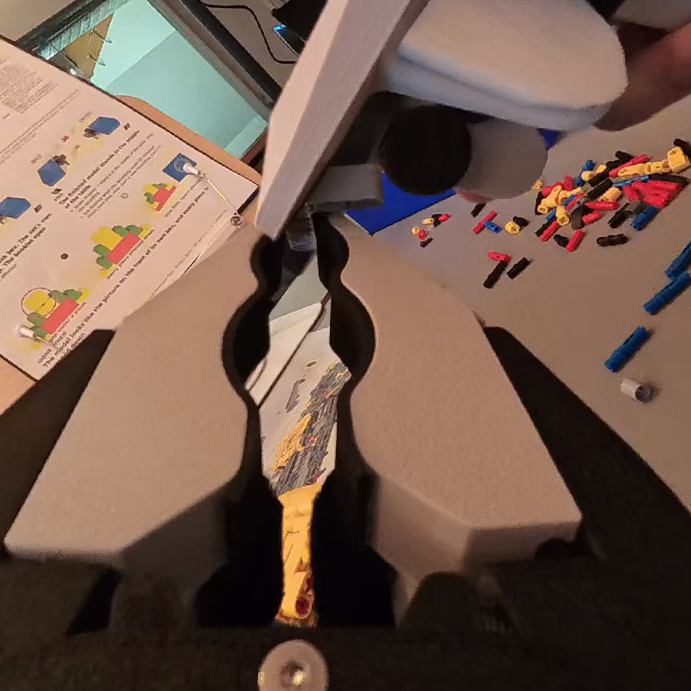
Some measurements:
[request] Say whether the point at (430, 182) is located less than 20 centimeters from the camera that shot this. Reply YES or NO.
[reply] YES.
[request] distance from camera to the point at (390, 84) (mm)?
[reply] 113
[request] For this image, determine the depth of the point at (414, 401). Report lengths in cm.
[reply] 8.4
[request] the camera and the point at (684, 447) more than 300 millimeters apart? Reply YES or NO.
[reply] NO.
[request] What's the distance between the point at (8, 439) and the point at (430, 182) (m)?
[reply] 0.127
